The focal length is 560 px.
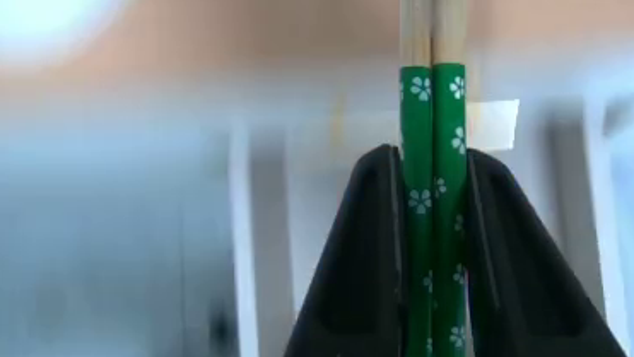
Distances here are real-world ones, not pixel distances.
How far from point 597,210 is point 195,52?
0.391 metres

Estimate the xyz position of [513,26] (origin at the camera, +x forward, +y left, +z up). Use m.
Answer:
(0.262, -0.096, 0.074)

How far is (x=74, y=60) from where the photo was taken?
299 mm

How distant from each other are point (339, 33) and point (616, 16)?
0.135 metres

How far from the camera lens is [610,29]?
25.6 cm

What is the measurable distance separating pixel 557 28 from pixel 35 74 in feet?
0.863

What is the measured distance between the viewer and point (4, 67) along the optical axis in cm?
30.5

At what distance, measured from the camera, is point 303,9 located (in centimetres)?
27.9

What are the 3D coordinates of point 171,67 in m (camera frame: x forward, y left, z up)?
(0.290, 0.071, 0.055)

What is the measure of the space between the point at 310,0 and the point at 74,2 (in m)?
0.115

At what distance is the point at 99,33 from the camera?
0.296m

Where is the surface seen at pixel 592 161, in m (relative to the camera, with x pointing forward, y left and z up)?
(0.498, -0.259, 0.016)

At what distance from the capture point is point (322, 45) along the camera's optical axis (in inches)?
10.89

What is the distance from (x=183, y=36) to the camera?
0.945 feet

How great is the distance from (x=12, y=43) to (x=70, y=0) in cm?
4.3

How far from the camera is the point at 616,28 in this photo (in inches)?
10.06

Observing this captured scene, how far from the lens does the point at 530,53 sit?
265mm
